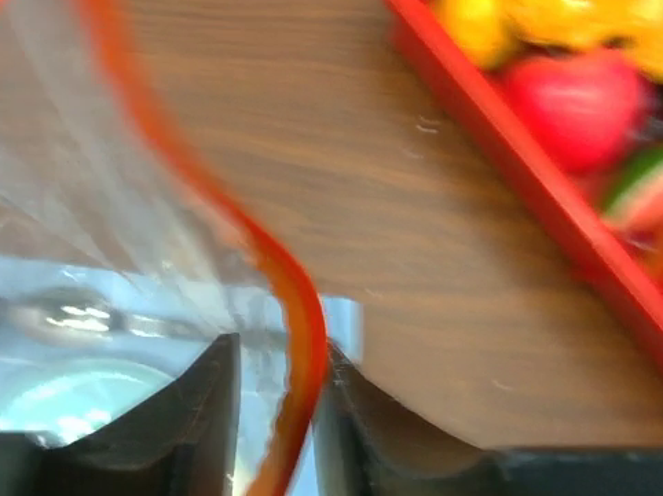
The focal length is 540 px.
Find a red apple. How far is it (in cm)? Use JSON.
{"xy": [579, 105], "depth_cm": 29.2}
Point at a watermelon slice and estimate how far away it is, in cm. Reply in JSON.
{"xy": [659, 191], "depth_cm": 32.6}
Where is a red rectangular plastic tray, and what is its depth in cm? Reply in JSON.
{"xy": [466, 92], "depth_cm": 29.0}
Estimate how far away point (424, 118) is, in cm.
36.8
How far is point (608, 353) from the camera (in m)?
0.362
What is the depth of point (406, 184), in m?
0.368
